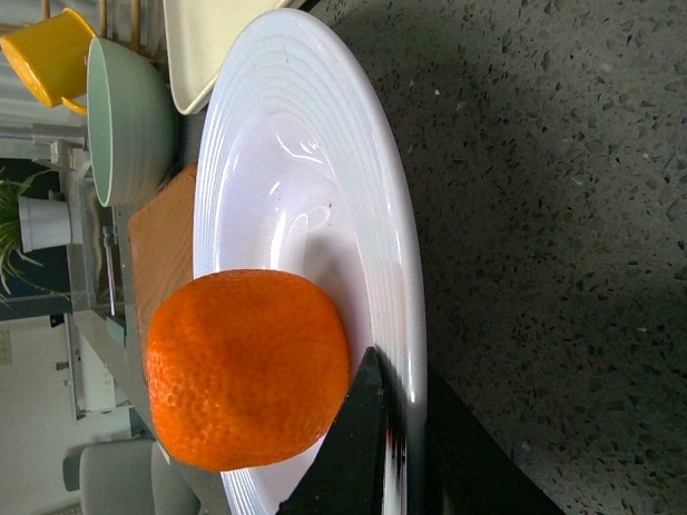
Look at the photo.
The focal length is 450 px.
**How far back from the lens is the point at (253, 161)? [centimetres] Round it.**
20 centimetres

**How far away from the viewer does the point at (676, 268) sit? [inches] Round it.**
3 inches

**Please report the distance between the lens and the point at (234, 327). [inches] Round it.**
5 inches

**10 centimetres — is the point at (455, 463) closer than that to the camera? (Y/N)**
Y

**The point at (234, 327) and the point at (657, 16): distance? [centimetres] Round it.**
13 centimetres

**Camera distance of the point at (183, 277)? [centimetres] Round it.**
33 centimetres

